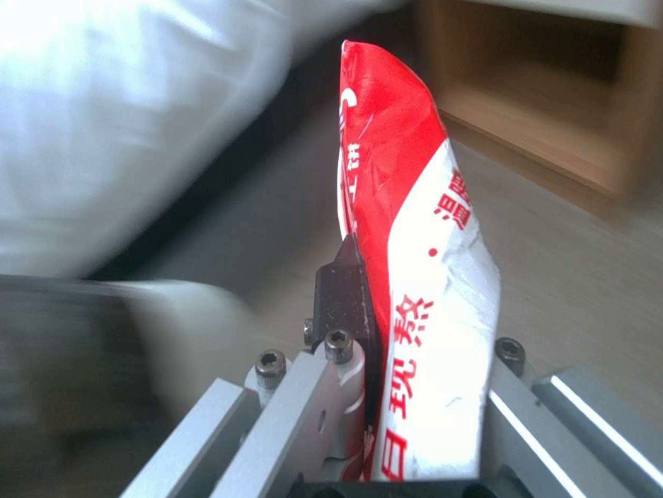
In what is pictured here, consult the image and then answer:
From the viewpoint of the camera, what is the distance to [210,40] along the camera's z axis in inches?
19.61

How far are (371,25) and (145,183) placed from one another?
437mm

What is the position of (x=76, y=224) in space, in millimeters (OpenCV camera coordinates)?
(-395, -29, 527)

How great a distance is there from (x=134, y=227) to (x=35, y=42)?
226mm

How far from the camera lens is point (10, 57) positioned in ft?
1.41

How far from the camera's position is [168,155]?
0.54m

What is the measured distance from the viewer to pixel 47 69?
44.2 centimetres

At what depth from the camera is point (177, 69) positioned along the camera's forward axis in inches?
19.48

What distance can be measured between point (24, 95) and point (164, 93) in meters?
0.16

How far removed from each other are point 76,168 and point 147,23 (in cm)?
18.7

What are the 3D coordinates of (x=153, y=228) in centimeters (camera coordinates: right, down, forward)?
(-31.1, -2.7, 59.8)

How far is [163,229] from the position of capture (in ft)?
1.99

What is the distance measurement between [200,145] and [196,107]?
49 millimetres

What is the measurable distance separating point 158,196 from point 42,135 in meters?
0.16

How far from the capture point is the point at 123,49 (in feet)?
1.53

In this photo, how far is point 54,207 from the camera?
20.01 inches

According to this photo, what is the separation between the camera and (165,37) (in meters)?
0.48

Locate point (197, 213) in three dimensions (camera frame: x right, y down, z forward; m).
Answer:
(-0.242, -0.048, 0.619)
